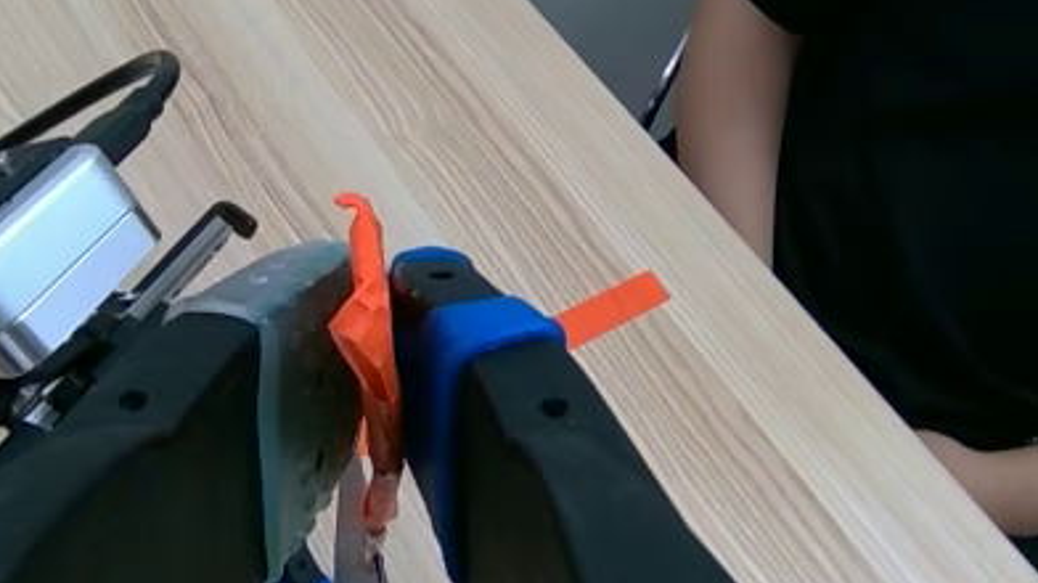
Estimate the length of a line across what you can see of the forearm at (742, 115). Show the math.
True size: about 7.3 cm
Edge pixels: (679, 107), (782, 120)
Size in pixels = sqrt((782 - 679)^2 + (120 - 107)^2) = 104 px
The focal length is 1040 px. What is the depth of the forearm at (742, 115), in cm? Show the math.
Depth = focal length * true size / size in pixels = 1040 * 7.3 / 104 = 73.0 cm
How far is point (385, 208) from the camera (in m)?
0.54
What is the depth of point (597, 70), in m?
1.11
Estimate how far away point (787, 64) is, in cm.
75.4
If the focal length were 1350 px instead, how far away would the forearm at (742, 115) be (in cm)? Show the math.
Depth = focal length * true size / size in pixels = 1350 * 7.3 / 104 = 94.8 cm
